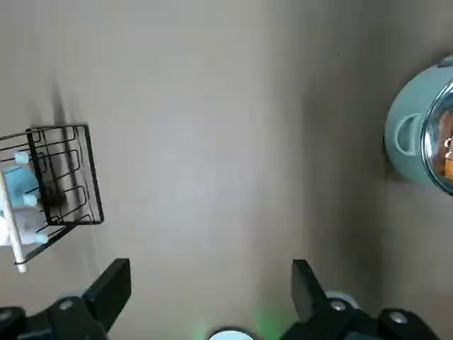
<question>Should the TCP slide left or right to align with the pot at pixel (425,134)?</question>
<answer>Right, I think.</answer>
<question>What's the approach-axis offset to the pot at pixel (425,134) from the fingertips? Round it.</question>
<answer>30 centimetres from the fingertips.</answer>
